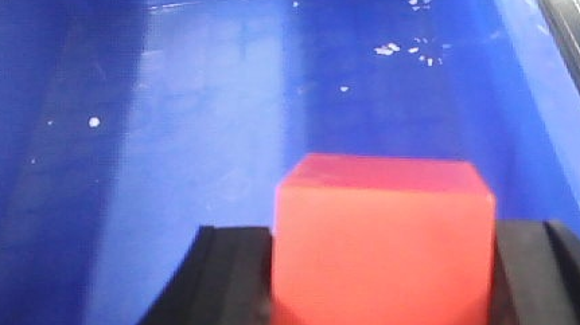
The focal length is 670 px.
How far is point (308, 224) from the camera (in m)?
0.10
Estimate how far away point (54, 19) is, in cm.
55.9
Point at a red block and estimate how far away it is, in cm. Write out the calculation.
Position in the image: (382, 275)
Endpoints: (272, 274), (489, 287)
Size in pixels = √((489 − 272)² + (287 − 274)²) = 217 px
Real size ≈ 3.4 cm
Distance from the camera = focal length × real size ÷ size in pixels = 670 × 3.4 ÷ 217 = 10.5 cm
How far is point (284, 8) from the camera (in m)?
0.59
